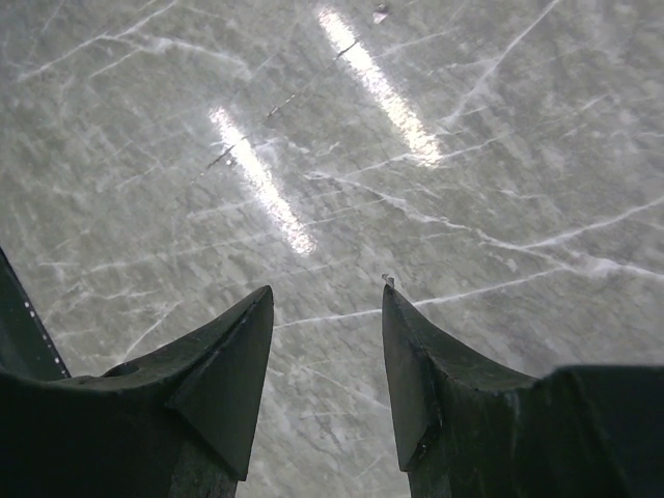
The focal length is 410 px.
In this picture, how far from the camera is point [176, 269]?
Somewhere near 0.352 metres.
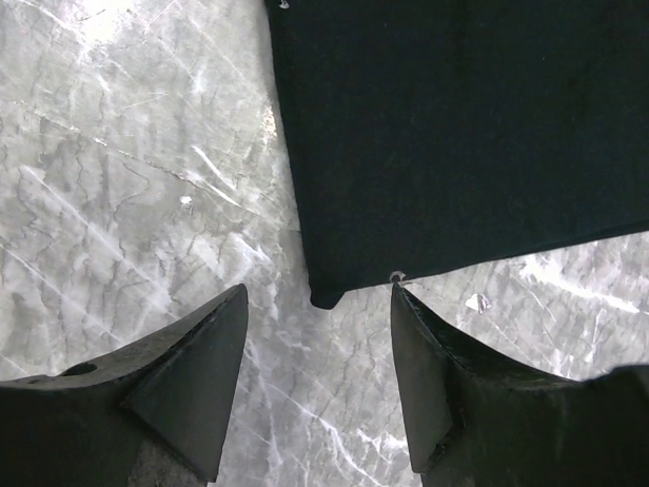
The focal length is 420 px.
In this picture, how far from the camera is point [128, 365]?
Somewhere near 0.080 metres.
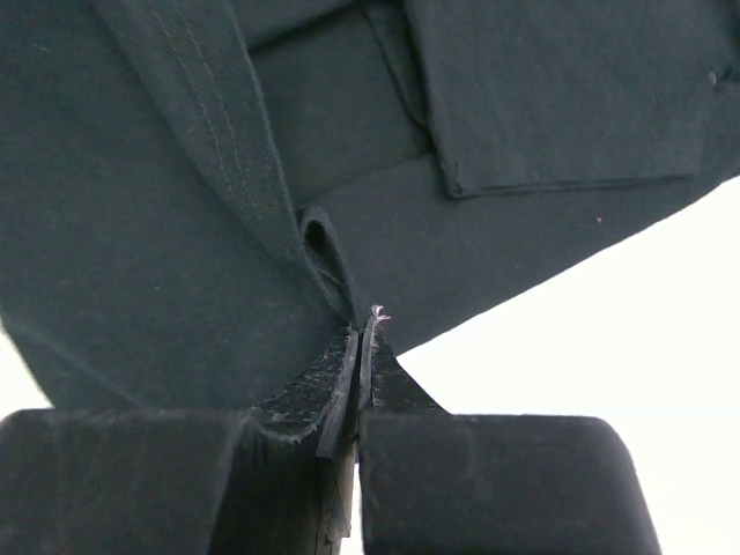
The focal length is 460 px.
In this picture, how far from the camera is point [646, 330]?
Somewhere near 0.328 metres.
